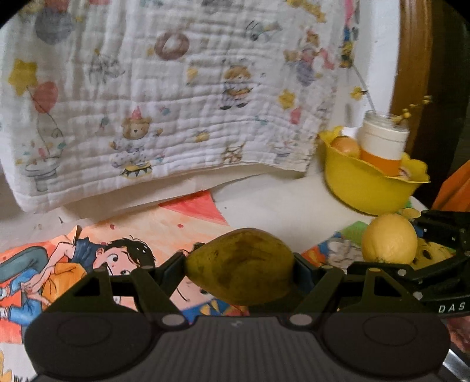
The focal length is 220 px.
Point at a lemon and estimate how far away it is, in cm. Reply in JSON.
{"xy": [389, 239], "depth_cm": 14.3}
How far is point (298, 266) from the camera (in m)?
0.127
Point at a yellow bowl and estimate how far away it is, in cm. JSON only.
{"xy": [353, 179], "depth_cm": 29.8}
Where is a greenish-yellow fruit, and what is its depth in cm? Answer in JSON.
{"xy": [245, 267], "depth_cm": 11.8}
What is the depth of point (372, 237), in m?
0.154
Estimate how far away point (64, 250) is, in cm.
21.5
